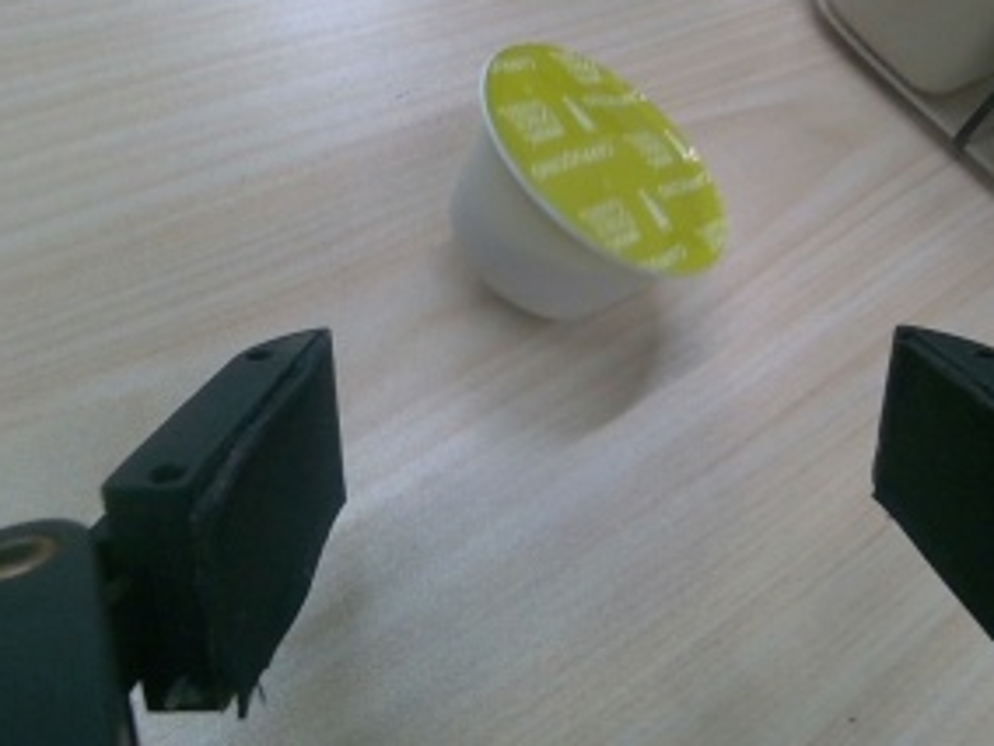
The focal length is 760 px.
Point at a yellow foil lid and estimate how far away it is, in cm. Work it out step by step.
Location: (603, 162)
Endpoints: (497, 55), (708, 265)
Size in the image = √((708 − 497)² + (265 − 55)²) = 298 px
Physical size ≈ 5.2 cm
Depth = focal length × physical size / size in the image = 760 × 5.2 / 298 = 13.3 cm
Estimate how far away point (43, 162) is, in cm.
15.4
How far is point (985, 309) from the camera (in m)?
0.176
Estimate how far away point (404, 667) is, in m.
0.118
